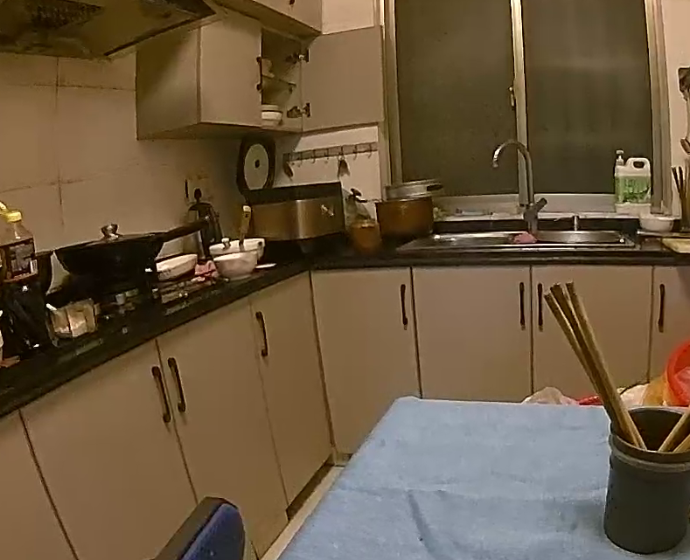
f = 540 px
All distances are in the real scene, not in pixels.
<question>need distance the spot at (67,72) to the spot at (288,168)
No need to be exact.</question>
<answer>1.1 meters.</answer>
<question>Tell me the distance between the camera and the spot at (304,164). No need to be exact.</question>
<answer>2.3 meters.</answer>
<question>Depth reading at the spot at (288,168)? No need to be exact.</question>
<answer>2.4 meters.</answer>
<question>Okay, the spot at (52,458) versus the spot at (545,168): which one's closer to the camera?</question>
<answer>The spot at (52,458).</answer>
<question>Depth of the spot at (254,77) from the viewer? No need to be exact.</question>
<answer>1.9 meters.</answer>
